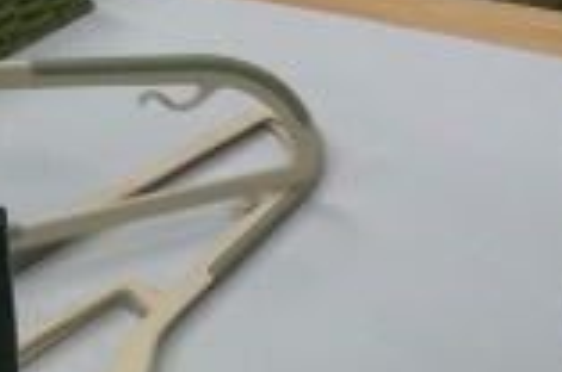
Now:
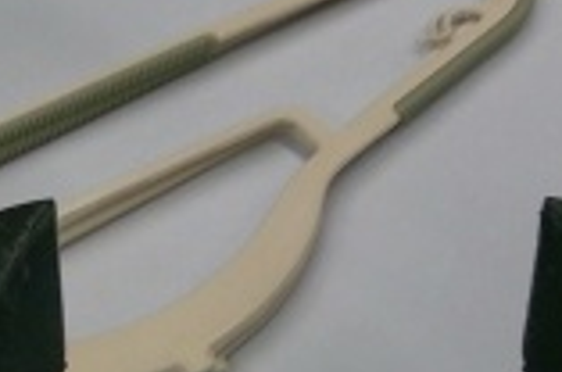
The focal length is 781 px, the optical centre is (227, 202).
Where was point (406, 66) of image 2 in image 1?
[220, 232]
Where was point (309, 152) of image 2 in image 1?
[144, 312]
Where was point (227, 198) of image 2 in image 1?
[79, 360]
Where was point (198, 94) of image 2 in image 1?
[56, 273]
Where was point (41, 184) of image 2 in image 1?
out of view
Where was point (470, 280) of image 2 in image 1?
out of view
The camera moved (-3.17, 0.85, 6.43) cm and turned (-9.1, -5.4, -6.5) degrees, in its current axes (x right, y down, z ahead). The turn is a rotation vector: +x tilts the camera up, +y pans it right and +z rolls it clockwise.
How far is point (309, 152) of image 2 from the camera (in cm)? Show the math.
In image 1: (144, 312)
Lens distortion: small
Corrected for the turn = (144, 312) rotated by (9.1, 5.4, 6.5) degrees = (214, 181)
Shift in x = 214 - 309 = -95 px
Pixels from centre = 214 - 227 = -13 px
Depth = (focal length * move right - pixels from centre * move ahead) / shift = (781 * (-3.17) - (-13) * 6.43) / (-95) = (-2475.77 - (-83.59)) / (-95) = -2392.18 / (-95) = 25.2 cm
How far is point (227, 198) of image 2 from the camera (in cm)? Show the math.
In image 1: (79, 360)
Lens distortion: small
Corrected for the turn = (79, 360) rotated by (9.1, 5.4, 6.5) degrees = (147, 220)
Shift in x = 147 - 227 = -80 px
Pixels from centre = 147 - 227 = -80 px
Depth = (focal length * move right - pixels from centre * move ahead) / shift = (781 * (-3.17) - (-80) * 6.43) / (-80) = (-2475.77 - (-514.4)) / (-80) = -1961.37 / (-80) = 24.5 cm
